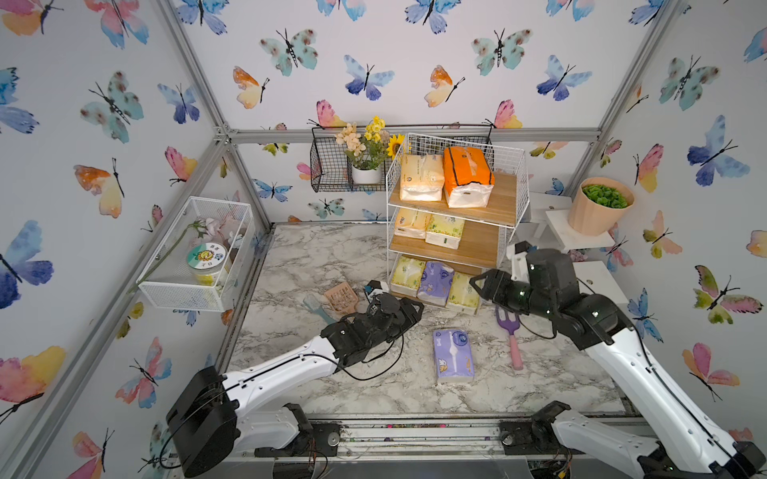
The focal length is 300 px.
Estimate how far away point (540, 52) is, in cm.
80.0
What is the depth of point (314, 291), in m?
1.036
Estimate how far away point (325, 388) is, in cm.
83.5
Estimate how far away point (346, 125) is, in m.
0.858
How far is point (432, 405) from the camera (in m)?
0.810
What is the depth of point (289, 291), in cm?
103.5
